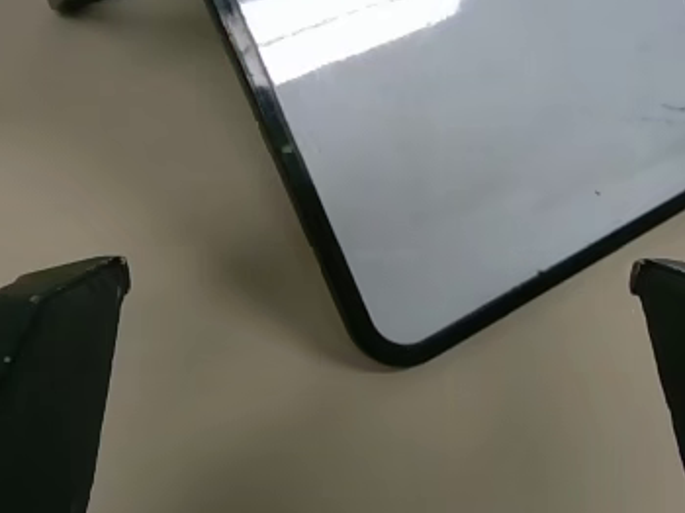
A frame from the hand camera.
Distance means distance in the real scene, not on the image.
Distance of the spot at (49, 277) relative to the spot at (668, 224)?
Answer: 0.145 meters.
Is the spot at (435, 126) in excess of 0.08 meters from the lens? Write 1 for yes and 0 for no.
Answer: 1
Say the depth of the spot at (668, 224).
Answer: 0.183 meters.
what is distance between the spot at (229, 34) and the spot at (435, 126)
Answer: 0.043 meters.
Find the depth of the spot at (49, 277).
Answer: 0.090 meters.
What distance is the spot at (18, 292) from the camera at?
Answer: 0.080 meters.
